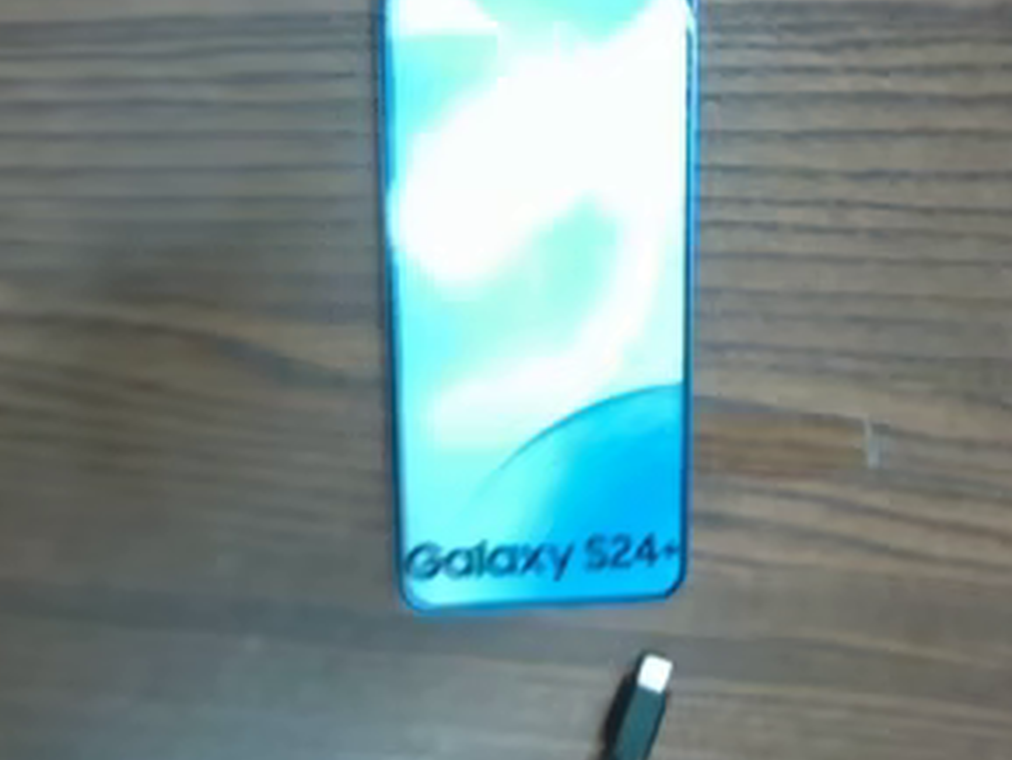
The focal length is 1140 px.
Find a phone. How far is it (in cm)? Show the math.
Pixel: (537, 54)
Opposite edges: (390, 287), (691, 287)
Size in the image = 691 - 390 = 301 px
Physical size ≈ 7.4 cm
Depth = focal length · physical size / size in the image = 1140 · 7.4 / 301 = 28.0 cm
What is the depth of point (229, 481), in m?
0.287
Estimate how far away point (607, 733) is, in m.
0.310
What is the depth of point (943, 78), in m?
0.287
